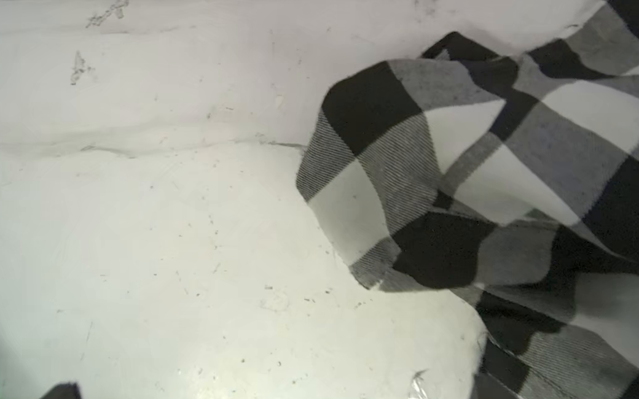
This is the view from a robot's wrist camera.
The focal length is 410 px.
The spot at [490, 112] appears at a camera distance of 19.4 cm.
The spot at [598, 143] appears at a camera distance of 18.7 cm.
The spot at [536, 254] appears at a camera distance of 22.8 cm.
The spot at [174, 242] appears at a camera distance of 29.0 cm.
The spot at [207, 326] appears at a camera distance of 28.0 cm.
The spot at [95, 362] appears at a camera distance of 28.7 cm.
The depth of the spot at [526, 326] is 24.1 cm.
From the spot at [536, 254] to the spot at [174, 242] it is 22.3 cm.
